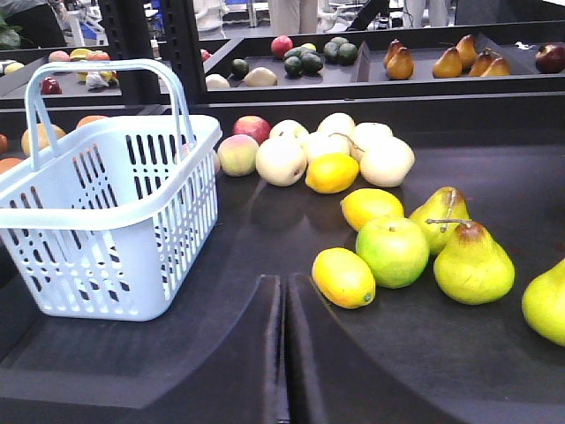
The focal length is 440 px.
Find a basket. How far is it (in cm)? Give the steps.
Position in the image: (89, 265)
Edges: (102, 319), (116, 61)
Span in the image = √((116 − 102)² + (319 − 61)²) = 258 px
Real span ≈ 27.8 cm
Distance from the camera = focal length × real span / span in the image = 440 × 27.8 / 258 = 47.4 cm
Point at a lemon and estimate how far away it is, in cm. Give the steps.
Position in the image: (342, 277)
Edges: (319, 253), (369, 303)
Span in the image = √((369 − 319)² + (303 − 253)²) = 71 px
Real span ≈ 7.8 cm
Distance from the camera = focal length × real span / span in the image = 440 × 7.8 / 71 = 48.3 cm
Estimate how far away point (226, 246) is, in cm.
60.7
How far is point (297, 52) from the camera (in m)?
1.506
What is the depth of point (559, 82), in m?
0.944
